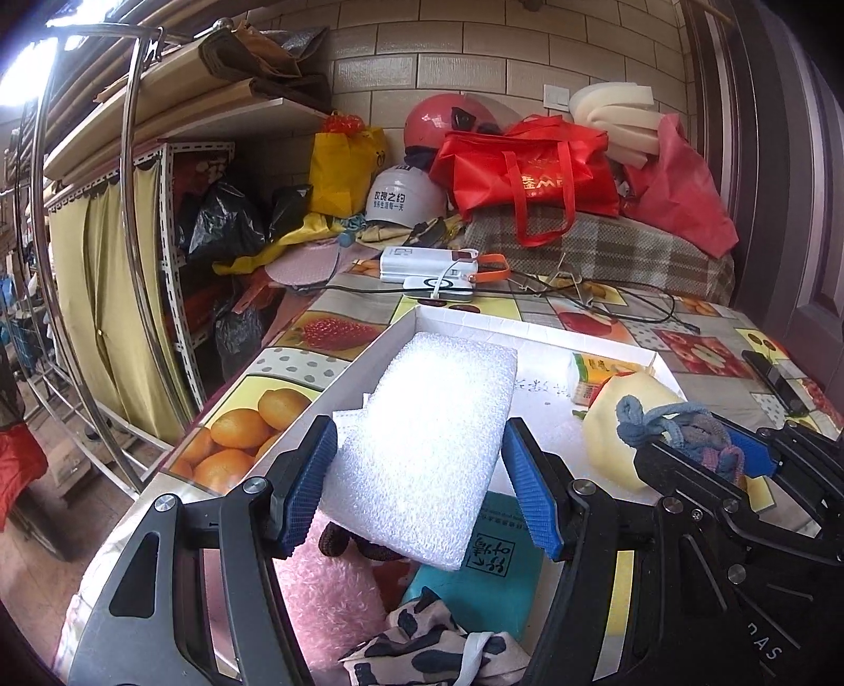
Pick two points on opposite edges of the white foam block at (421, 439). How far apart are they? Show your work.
Actual span ≈ 4.9 cm
Edges: (359, 418), (494, 465)
Span in pixels = sqrt((494 - 359)^2 + (465 - 418)^2) = 143 px
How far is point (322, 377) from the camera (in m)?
0.263
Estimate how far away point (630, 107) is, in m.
0.483
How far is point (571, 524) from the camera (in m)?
0.064
